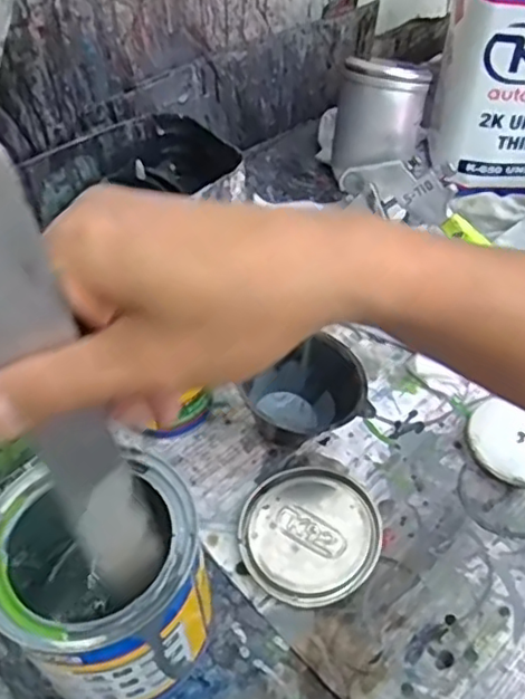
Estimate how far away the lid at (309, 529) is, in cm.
46.9
